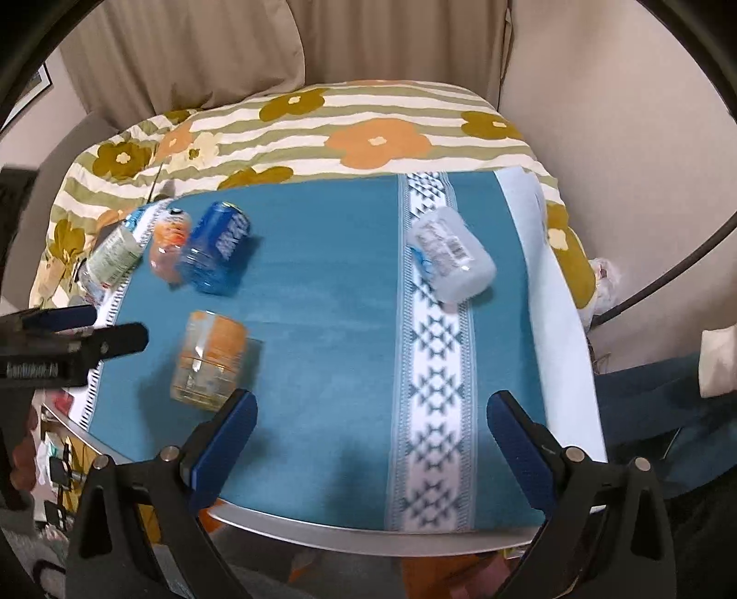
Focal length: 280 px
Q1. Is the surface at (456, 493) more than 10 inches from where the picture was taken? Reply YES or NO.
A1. NO.

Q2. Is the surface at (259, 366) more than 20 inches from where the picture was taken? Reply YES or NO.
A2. NO.

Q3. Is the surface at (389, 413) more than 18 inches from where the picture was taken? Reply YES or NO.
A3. NO.

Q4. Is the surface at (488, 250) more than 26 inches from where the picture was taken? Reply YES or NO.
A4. NO.

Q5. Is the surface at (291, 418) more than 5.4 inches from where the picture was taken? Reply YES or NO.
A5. YES.

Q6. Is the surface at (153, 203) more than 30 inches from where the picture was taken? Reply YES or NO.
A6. NO.

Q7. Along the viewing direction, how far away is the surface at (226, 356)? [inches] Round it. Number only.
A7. 8

